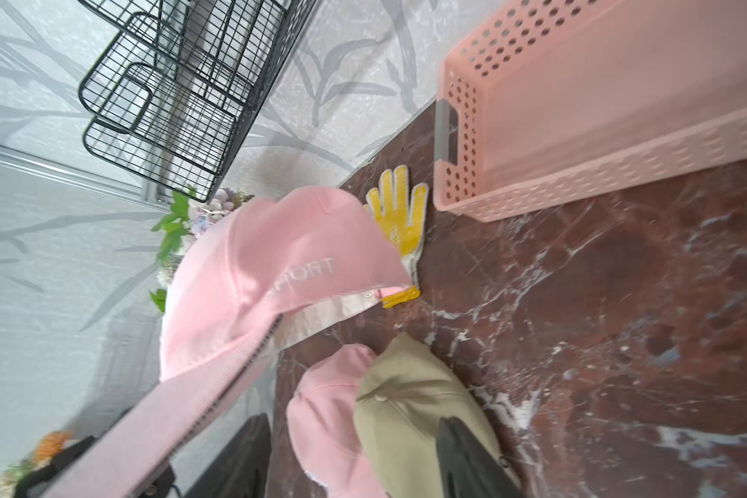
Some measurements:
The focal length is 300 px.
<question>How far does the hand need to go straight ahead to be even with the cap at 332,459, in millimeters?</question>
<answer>roughly 187 millimeters</answer>
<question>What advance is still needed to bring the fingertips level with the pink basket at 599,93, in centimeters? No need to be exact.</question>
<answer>roughly 28 centimeters</answer>
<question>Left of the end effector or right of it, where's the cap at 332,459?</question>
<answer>left</answer>
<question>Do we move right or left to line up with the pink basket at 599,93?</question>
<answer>right</answer>
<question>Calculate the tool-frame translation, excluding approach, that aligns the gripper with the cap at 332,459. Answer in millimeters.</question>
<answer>27 millimeters to the left; 323 millimeters down</answer>
